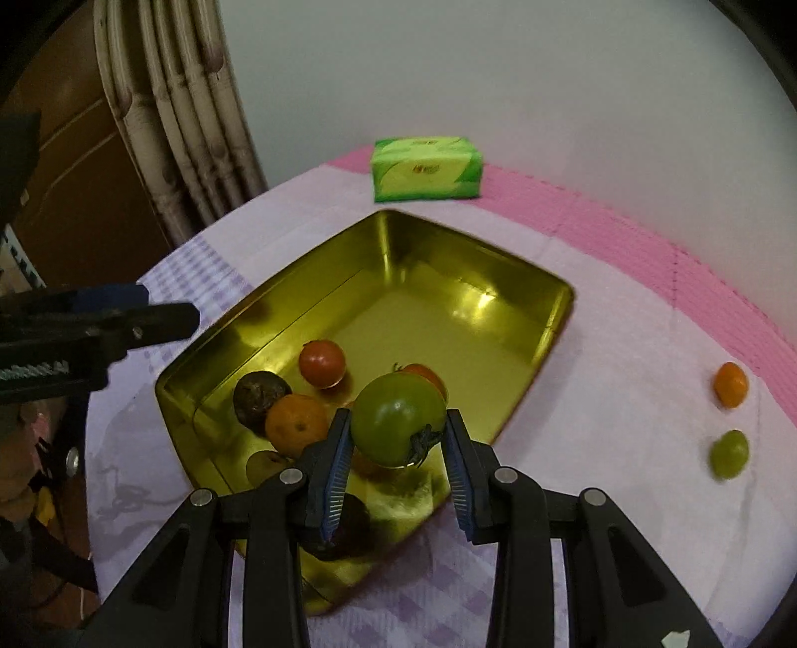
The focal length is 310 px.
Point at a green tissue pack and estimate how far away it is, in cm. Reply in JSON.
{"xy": [408, 167], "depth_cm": 31.4}
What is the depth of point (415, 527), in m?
0.139
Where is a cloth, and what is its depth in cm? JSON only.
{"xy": [618, 412], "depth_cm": 16.4}
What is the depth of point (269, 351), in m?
0.221
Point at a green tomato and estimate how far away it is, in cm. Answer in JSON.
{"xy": [394, 408], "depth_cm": 10.2}
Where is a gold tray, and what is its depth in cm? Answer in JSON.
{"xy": [402, 289], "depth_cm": 24.8}
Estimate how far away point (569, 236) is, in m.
0.286
